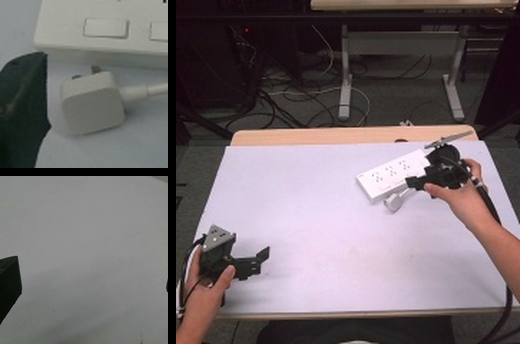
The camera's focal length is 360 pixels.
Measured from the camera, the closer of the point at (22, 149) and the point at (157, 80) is the point at (22, 149).
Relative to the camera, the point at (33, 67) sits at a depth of 89 mm.
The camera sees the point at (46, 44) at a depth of 238 mm.
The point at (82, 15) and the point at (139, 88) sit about 65 mm from each other.
